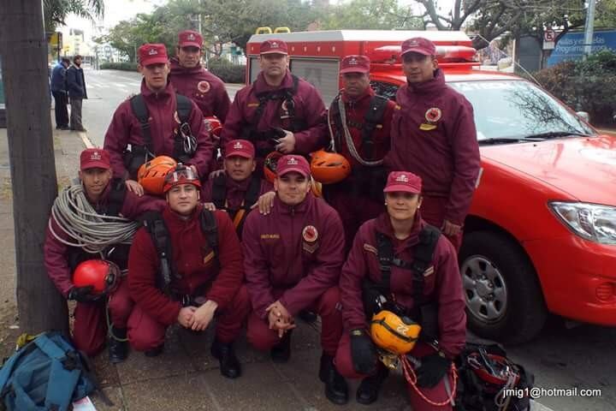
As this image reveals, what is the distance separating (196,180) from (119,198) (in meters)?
0.61

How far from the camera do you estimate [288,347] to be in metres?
3.88

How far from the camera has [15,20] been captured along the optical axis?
3320 millimetres

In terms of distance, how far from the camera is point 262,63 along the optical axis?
445 centimetres

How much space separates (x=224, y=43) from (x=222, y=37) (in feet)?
6.26

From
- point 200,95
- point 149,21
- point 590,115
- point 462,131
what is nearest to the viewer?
point 462,131

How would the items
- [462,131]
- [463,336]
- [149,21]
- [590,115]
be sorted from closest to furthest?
[463,336] < [462,131] < [590,115] < [149,21]

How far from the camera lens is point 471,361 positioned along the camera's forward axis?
11.1 ft

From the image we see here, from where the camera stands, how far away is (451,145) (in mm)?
3900

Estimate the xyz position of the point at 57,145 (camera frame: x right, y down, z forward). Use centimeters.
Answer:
(-547, -130, 1312)

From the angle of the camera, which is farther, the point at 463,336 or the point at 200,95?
the point at 200,95

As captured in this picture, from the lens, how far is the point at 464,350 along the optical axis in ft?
11.4

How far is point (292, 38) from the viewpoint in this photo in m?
7.89

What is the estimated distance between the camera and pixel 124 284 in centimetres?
380

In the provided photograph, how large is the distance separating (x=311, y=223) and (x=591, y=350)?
2.24m

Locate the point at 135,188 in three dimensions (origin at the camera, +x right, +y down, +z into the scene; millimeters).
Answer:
(-1157, -112, 4027)

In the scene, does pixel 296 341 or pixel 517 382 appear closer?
pixel 517 382

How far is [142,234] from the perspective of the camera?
356cm

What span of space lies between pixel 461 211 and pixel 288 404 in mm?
1587

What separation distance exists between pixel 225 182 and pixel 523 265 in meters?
2.11

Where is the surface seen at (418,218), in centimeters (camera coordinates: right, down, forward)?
(62, 7, 334)

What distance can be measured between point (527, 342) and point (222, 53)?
6496cm

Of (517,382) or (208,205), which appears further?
(208,205)
